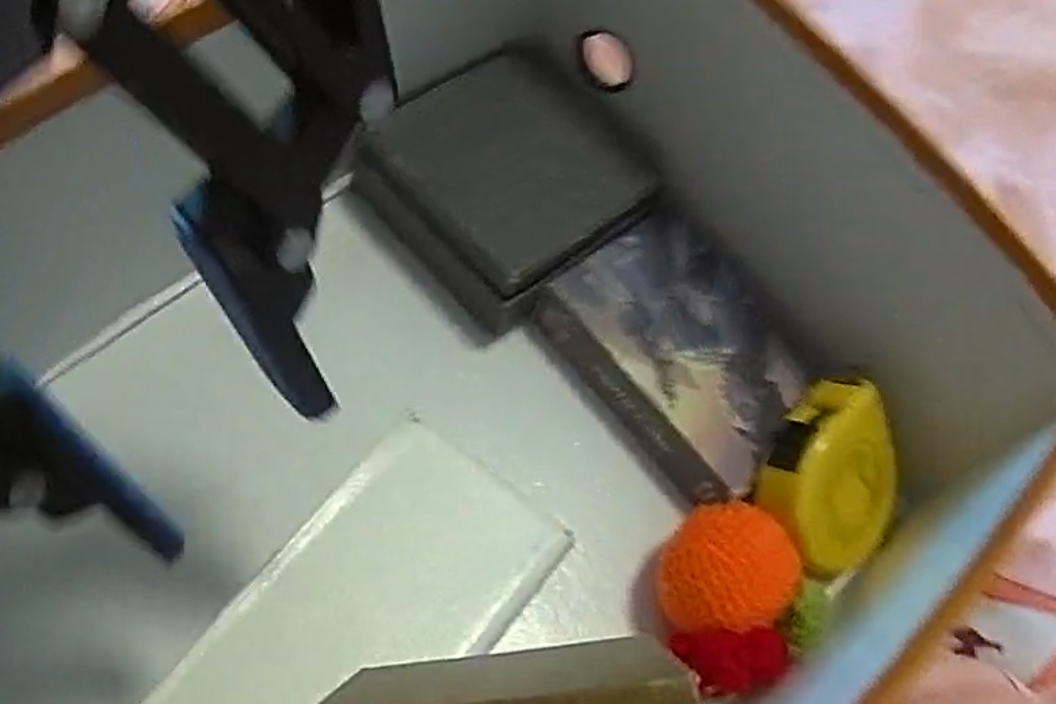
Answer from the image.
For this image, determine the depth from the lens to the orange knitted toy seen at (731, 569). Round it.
Around 0.28 m
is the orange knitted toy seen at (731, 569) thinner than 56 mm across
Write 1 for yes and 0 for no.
1
